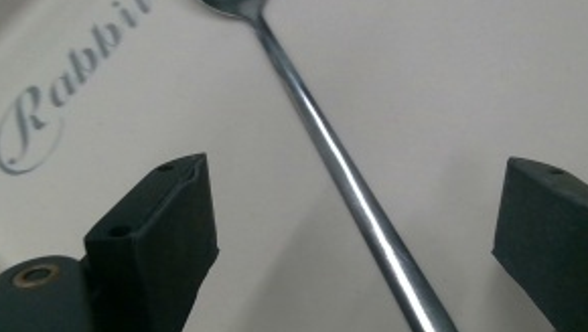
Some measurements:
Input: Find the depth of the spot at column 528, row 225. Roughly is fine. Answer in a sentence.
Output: It's 9 centimetres away.
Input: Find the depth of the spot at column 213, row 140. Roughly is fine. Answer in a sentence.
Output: It's 15 centimetres away.
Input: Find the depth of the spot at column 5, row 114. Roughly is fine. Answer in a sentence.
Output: It's 18 centimetres away.
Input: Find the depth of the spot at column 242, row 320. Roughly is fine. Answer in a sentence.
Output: It's 12 centimetres away.
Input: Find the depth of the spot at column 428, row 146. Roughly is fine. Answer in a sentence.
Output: It's 13 centimetres away.
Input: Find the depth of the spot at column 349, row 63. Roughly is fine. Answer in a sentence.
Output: It's 15 centimetres away.
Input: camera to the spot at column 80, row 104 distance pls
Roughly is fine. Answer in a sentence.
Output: The depth is 17 centimetres.
